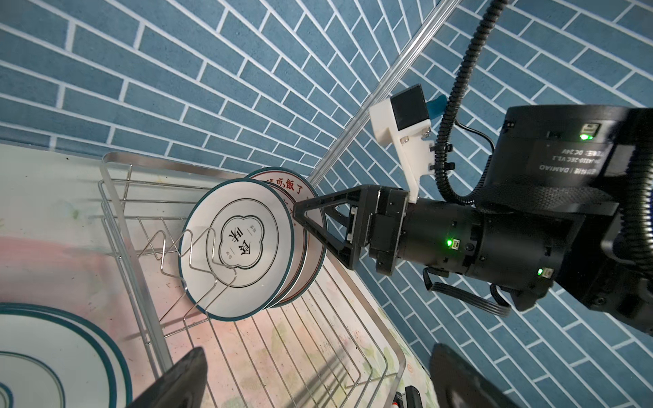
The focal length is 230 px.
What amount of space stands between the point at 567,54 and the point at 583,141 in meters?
0.633

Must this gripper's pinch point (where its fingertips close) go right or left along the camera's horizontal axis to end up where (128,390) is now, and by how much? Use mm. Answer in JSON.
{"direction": "left", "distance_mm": 176}

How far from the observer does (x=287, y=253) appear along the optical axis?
30.4 cm

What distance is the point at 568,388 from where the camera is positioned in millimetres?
515

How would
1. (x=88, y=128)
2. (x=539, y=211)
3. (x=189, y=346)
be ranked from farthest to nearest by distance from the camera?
1. (x=88, y=128)
2. (x=189, y=346)
3. (x=539, y=211)

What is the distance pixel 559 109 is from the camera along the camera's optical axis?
0.131 m

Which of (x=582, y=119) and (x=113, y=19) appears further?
(x=113, y=19)

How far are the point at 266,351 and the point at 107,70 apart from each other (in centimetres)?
46.0

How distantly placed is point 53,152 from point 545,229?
0.629 m

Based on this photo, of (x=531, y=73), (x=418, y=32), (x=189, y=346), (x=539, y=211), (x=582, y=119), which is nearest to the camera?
(x=582, y=119)

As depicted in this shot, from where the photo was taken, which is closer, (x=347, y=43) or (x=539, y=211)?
(x=539, y=211)

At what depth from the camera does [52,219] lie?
0.288 m

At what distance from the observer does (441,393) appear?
0.275 ft

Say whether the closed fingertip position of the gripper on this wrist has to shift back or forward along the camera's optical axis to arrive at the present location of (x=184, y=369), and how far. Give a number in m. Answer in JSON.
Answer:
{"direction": "back", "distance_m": 0.017}

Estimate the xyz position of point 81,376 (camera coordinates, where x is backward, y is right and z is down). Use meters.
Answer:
(-0.201, -0.209, 0.126)

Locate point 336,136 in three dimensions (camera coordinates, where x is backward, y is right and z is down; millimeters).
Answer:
(-792, 63, -278)

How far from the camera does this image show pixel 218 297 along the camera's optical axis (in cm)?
31.3

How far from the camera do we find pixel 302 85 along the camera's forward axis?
556 millimetres

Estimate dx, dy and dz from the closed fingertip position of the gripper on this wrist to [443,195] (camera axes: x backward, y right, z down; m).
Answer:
(-0.102, 0.109, -0.073)

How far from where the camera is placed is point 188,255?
33.7 cm

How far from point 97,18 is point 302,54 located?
331 mm

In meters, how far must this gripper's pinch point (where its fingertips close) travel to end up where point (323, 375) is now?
0.355

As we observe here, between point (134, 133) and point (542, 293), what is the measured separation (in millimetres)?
595

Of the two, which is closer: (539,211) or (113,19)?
(539,211)

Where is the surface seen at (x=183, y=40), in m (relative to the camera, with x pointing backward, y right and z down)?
(-0.362, -0.212, -0.270)

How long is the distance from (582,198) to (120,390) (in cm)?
38.5

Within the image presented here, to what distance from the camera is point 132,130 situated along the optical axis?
41.3 cm
